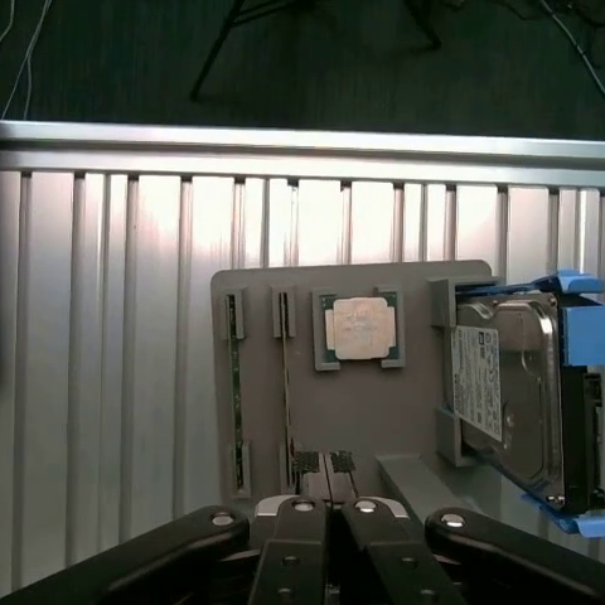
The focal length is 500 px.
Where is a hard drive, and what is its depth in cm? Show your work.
Position in the image: (526, 406)
Edge pixels: (523, 294), (531, 494)
Size in the image = √((531 − 523)² + (494 − 294)²) = 200 px
Real size ≈ 9.9 cm
Distance = focal length × real size / size in the image = 500 × 9.9 / 200 = 24.8 cm
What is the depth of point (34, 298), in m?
0.369
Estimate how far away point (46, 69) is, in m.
1.215
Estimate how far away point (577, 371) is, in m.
0.220
